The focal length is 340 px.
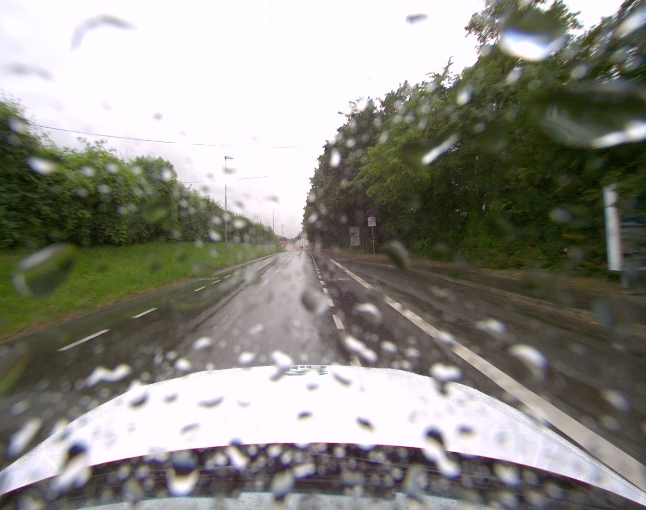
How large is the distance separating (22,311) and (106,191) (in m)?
6.10

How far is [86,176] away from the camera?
33.1 ft

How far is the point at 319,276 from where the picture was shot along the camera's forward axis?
14290 millimetres

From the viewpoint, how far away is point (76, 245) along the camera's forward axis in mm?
10854

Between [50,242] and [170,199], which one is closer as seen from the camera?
[50,242]

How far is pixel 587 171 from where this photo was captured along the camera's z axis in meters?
9.45

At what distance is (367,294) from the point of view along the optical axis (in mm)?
9223

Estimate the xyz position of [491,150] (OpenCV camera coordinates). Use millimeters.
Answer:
(5672, -3529, 11929)

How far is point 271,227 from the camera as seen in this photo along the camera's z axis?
74.8 meters

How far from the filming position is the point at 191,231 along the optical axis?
2210 centimetres

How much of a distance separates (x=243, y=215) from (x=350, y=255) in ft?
64.1

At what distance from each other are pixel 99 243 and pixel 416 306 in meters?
12.0

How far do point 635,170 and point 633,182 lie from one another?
2.19 m

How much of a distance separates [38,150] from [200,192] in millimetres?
16960

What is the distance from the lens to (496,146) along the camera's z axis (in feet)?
37.8

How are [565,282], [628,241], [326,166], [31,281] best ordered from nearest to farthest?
[31,281], [628,241], [565,282], [326,166]

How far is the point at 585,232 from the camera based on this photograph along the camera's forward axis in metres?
10.1

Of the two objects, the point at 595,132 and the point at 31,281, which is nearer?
the point at 31,281

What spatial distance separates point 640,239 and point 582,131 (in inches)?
113

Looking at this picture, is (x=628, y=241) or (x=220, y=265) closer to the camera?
(x=628, y=241)

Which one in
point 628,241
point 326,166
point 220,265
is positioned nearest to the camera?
point 628,241

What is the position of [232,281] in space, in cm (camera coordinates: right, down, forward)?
(-356, 100, 1293)

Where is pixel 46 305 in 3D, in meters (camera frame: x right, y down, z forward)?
(-5.88, 1.06, 6.72)
